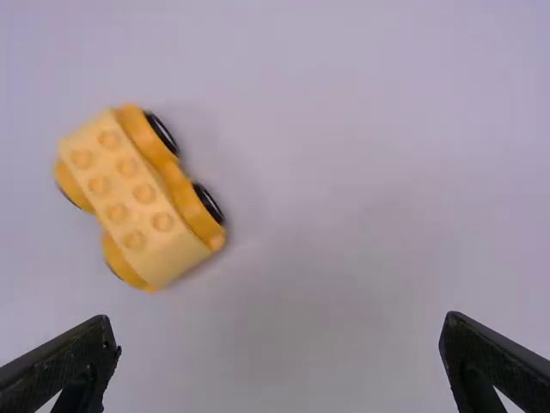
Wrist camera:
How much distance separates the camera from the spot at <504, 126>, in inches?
7.7 inches or so.
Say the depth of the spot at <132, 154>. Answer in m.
Looks like 0.162 meters.
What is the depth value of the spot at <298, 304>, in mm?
Roughly 191 millimeters.
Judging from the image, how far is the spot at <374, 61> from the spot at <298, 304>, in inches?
Roughly 5.9 inches in a straight line.
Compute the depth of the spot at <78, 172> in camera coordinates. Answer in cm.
I'd estimate 16.2 centimeters.
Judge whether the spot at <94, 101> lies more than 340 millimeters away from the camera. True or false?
false
